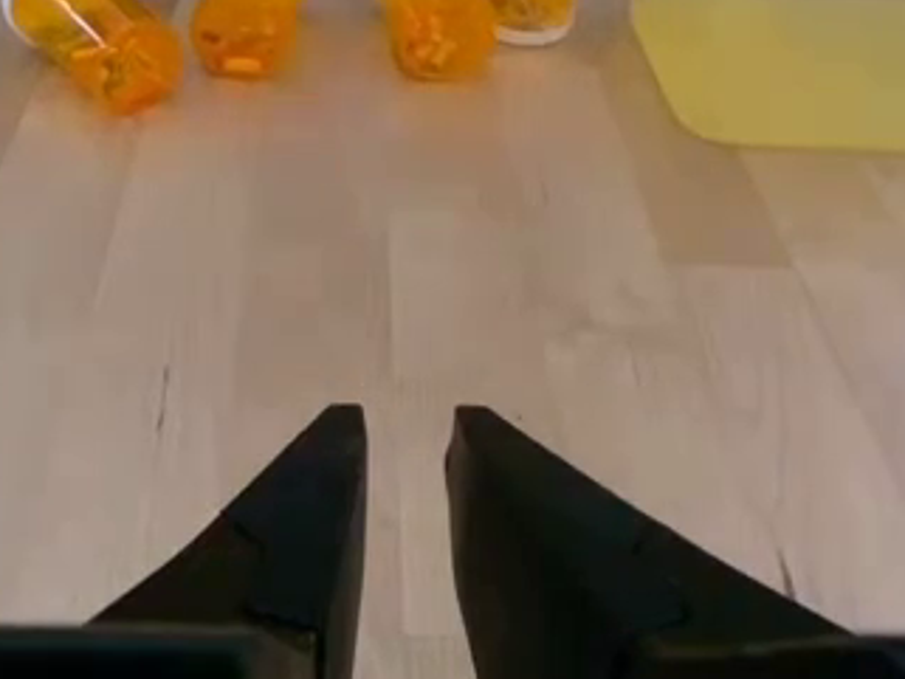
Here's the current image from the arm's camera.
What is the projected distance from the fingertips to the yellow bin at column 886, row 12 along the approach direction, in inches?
Looking down the gripper's axis, the fingertips are behind the yellow bin at column 886, row 12 by 9.3 inches.
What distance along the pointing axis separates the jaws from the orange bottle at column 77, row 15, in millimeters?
In the pointing direction, the distance still to close between the jaws and the orange bottle at column 77, row 15 is 267 millimeters.
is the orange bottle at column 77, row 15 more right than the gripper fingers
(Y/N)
N
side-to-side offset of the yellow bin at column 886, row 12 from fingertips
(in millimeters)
Centering the tool tip on the yellow bin at column 886, row 12 calls for a sideways translation of 185 millimeters right.
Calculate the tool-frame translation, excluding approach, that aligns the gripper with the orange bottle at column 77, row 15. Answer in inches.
To line the gripper up with the orange bottle at column 77, row 15 in its own frame, it should move 4.2 inches left and 1.4 inches up.
